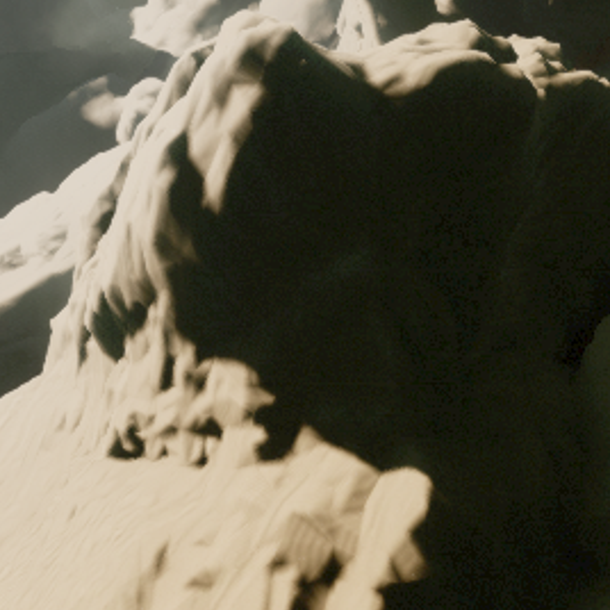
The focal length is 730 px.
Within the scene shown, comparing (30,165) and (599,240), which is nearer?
(599,240)

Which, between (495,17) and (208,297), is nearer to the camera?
(208,297)

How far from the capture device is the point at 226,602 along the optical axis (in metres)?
10.5

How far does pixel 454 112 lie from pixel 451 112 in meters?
0.04

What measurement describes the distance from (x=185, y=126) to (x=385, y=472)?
663cm

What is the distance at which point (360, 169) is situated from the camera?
11.7m

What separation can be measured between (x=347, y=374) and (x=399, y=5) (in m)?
35.0

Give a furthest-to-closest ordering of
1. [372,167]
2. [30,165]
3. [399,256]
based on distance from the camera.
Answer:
1. [30,165]
2. [399,256]
3. [372,167]

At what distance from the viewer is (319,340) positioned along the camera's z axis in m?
12.1

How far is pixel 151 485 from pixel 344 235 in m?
5.87

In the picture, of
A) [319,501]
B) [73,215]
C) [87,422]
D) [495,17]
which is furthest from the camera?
[73,215]

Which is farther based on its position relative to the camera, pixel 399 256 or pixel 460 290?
pixel 460 290

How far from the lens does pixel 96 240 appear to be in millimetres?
21081

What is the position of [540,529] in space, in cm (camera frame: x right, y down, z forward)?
(382, 363, 1109)

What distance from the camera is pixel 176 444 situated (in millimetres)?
13987

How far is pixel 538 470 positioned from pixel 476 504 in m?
2.16

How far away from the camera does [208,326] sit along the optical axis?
1339 centimetres

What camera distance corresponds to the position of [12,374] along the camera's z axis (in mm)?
49117

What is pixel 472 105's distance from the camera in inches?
486

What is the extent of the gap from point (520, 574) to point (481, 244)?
6.40m

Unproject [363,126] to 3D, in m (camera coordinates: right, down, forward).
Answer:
(0.97, -2.73, 11.79)

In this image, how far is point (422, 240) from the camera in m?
13.1

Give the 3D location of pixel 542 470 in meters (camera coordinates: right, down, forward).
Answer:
(4.02, 2.79, 11.67)
